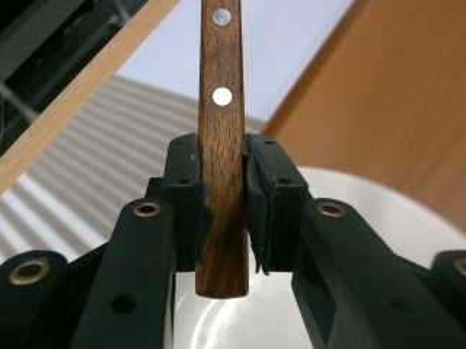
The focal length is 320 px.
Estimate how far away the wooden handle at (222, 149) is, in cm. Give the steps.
True size ~ 1.4 cm
Endpoints: (198, 149), (241, 149)
Size in the image = 241 - 198 = 43 px
Depth = focal length * true size / size in the image = 320 * 1.4 / 43 = 10.4 cm
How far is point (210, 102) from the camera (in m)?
0.11
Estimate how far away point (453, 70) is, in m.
0.22
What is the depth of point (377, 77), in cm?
24.0
